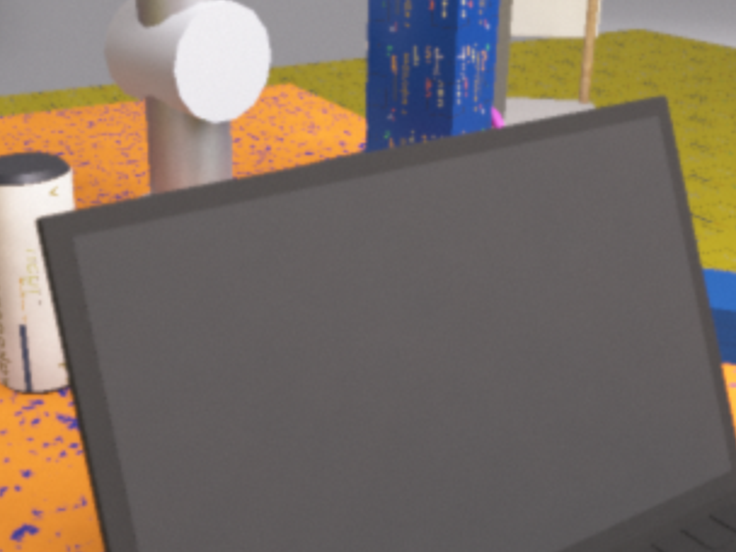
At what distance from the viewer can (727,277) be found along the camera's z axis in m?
0.67

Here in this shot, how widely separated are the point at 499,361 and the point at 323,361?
0.08 metres

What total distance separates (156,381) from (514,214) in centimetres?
17.2

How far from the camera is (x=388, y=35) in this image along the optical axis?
758 mm

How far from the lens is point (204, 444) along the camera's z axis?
34.8 centimetres

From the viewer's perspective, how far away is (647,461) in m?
0.47

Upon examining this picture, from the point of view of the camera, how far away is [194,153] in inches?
28.44

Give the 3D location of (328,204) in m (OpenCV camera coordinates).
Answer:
(-0.015, -0.027, 0.379)

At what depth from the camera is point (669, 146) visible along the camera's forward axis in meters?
0.48

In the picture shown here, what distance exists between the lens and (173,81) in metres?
0.67

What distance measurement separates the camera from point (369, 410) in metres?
0.39

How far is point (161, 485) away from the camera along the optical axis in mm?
338

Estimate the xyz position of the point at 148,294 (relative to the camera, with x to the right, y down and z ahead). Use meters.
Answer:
(-0.075, 0.006, 0.338)

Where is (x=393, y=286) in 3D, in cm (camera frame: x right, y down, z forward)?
(0.9, 0.4, 39.4)
